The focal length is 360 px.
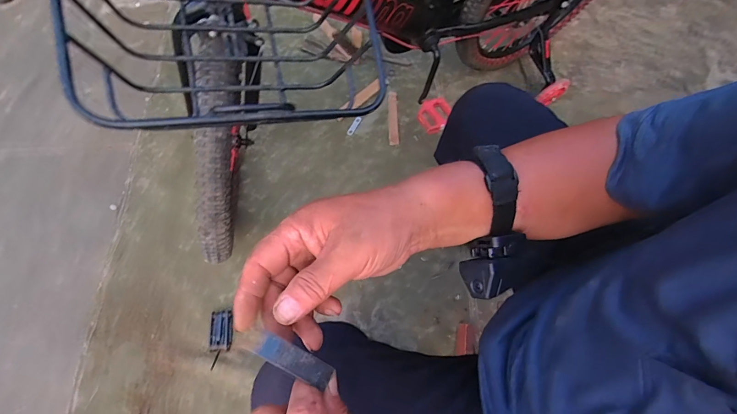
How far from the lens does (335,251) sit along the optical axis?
23.1 centimetres

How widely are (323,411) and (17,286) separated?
106.7 cm

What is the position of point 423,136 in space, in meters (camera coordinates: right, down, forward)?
(0.153, -0.197, 1.010)

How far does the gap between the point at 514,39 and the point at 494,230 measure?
3.187 ft

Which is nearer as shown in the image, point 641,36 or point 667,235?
point 667,235

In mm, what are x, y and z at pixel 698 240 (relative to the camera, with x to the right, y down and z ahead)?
(185, 19, 202)

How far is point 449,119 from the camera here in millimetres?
520

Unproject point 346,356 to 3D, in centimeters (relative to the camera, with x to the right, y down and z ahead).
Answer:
(-2.3, 15.8, 38.3)

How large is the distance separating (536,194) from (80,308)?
1.026 meters

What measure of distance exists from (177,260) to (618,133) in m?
0.946

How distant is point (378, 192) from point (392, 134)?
790mm

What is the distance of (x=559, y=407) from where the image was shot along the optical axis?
0.829ft

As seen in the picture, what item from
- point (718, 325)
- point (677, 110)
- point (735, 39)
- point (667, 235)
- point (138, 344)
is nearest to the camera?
point (718, 325)

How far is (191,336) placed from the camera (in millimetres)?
820

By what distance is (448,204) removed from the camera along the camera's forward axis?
0.265m

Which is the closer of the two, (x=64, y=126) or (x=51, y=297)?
(x=51, y=297)

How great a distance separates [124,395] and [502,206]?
2.979 feet

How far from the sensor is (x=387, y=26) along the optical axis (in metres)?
0.724

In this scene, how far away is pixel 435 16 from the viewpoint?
2.531 ft

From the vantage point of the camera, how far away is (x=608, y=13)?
3.576ft

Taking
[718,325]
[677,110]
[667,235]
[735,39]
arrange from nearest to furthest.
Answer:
[718,325] < [667,235] < [677,110] < [735,39]

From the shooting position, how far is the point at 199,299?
0.861 meters
